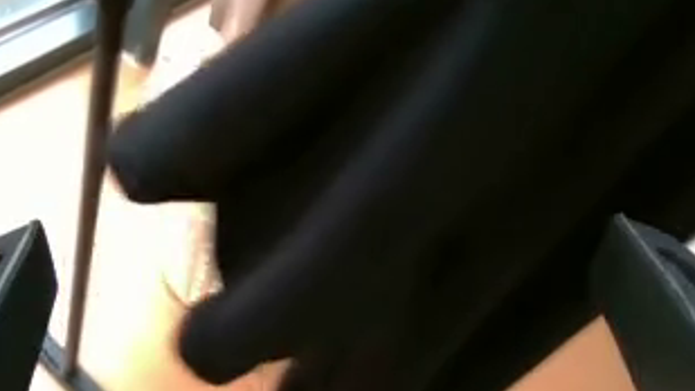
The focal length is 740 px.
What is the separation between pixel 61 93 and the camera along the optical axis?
1.47 metres

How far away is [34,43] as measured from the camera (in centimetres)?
143.3

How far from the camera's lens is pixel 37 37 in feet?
4.75

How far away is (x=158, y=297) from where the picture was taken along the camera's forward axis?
1270 millimetres

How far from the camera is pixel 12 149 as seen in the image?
4.409ft

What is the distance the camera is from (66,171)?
136.1 centimetres
